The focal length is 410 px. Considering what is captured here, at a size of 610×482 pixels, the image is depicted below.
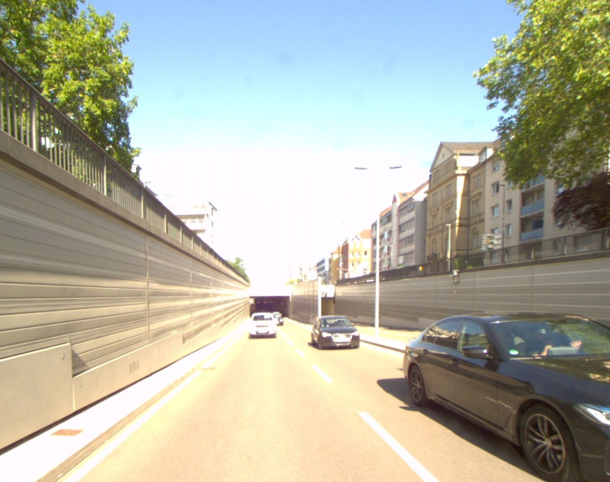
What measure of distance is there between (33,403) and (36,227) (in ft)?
7.00

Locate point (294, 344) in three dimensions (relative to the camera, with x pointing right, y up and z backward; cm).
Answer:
(-64, -539, -2061)

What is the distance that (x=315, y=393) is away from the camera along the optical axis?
803 cm

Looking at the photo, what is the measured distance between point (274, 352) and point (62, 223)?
43.4 ft

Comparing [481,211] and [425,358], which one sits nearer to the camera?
[425,358]

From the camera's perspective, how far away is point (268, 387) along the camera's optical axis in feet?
29.0

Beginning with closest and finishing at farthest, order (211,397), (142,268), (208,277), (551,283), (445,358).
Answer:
1. (445,358)
2. (211,397)
3. (142,268)
4. (208,277)
5. (551,283)

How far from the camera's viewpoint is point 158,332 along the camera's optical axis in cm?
1007

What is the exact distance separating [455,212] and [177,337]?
5689 centimetres

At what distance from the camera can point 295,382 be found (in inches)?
377

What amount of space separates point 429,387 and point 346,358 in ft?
28.1

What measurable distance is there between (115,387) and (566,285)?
68.2ft

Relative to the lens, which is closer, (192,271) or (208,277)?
(192,271)

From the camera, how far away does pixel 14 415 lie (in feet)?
12.7

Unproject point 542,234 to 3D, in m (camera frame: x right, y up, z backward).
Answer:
(24.13, 0.09, -46.21)

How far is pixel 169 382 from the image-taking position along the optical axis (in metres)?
9.06

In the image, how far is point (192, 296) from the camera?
49.7 feet

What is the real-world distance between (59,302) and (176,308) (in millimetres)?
7276

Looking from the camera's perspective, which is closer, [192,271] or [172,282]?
[172,282]

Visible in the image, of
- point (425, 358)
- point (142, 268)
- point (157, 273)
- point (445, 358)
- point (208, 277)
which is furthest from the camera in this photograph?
point (208, 277)

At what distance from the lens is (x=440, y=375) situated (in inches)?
219

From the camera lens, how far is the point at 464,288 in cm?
3027

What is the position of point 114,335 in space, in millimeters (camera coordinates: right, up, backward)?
(-3552, -1736, -7080)
